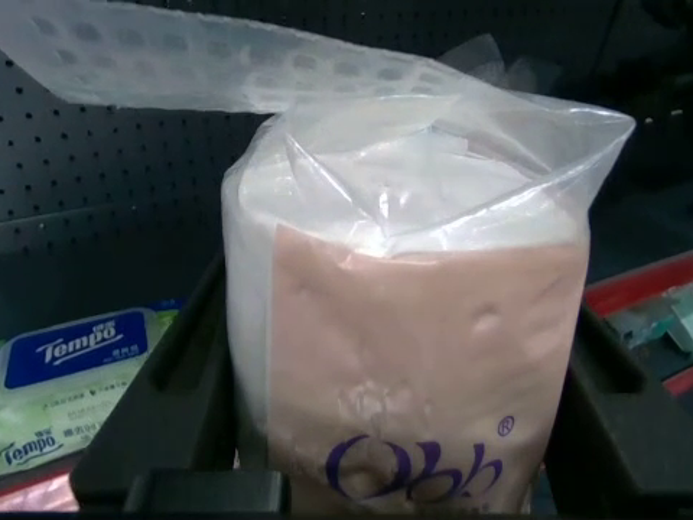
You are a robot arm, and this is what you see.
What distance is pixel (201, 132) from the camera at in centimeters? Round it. Approximately 56 centimeters
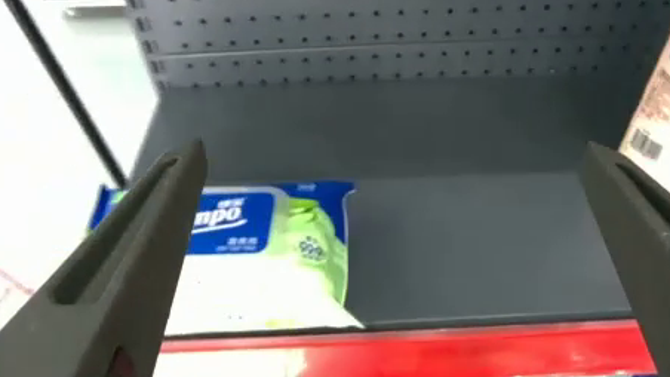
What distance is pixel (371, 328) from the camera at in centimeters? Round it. Approximately 35 centimeters
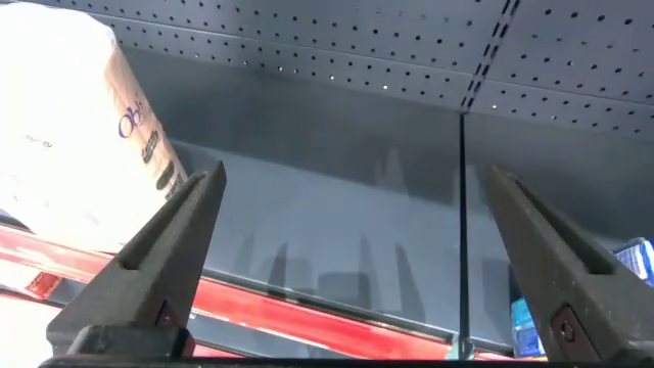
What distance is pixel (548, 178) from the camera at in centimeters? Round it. Approximately 38 centimeters
